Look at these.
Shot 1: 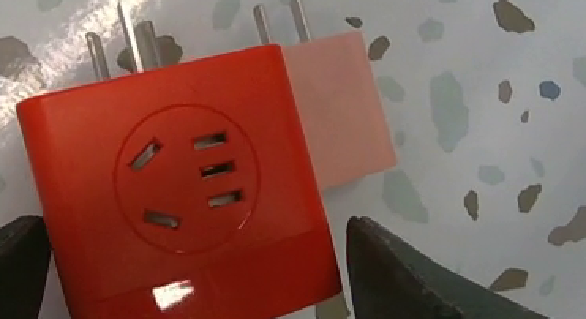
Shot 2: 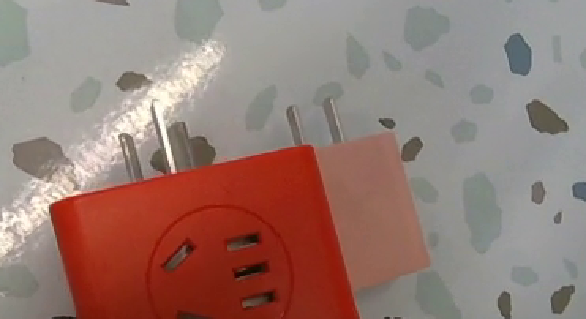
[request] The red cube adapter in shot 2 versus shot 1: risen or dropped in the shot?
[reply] dropped
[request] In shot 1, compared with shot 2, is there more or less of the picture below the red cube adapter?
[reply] more
